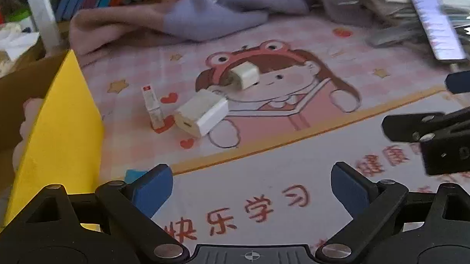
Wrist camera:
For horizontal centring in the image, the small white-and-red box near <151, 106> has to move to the right.
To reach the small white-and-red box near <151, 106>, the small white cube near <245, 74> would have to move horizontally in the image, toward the left.
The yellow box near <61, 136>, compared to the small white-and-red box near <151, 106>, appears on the left side in the image.
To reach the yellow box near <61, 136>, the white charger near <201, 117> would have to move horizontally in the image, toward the left.
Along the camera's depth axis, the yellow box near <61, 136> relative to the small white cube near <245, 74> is closer.
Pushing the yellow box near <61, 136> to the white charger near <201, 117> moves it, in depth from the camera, farther
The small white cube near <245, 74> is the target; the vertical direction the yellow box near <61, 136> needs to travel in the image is up.
